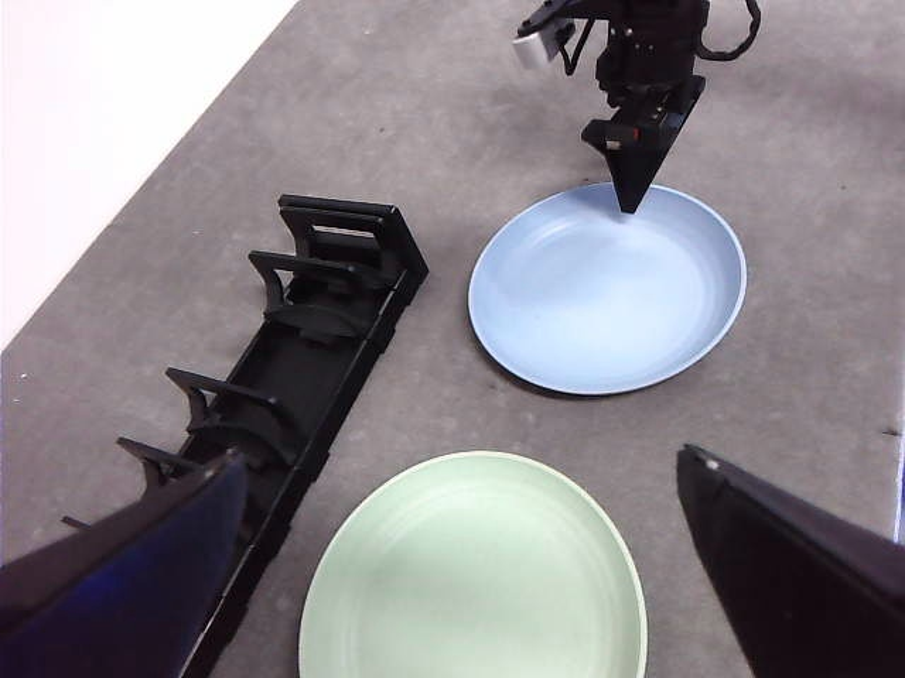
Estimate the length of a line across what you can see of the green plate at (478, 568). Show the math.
Actual span ≈ 17.9 cm
Opposite edges: (320, 564), (632, 564)
Span in the image = 632 − 320 = 312 px
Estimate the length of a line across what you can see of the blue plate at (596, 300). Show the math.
Actual span ≈ 19.9 cm
Opposite edges: (471, 282), (743, 297)
Span in the image = √((743 − 471)² + (297 − 282)²) = 272 px
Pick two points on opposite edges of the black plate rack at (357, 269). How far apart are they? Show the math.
Actual span ≈ 12.9 cm
Opposite edges: (168, 377), (324, 460)
Span in the image = √((324 − 168)² + (460 − 377)²) = 177 px
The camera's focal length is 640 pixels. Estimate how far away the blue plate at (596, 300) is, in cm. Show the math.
Distance = focal length × actual span ÷ span in the image = 640 × 19.9 ÷ 272 = 46.8 cm
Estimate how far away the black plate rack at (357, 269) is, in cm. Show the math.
Distance = focal length × actual span ÷ span in the image = 640 × 12.9 ÷ 177 = 46.6 cm
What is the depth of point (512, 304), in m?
0.509
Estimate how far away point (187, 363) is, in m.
0.577
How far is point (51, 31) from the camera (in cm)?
64.4
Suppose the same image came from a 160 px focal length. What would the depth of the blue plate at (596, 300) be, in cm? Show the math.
Distance = focal length × actual span ÷ span in the image = 160 × 19.9 ÷ 272 = 11.7 cm
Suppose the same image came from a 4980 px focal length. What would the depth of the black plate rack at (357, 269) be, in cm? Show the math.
Distance = focal length × actual span ÷ span in the image = 4980 × 12.9 ÷ 177 = 362.9 cm
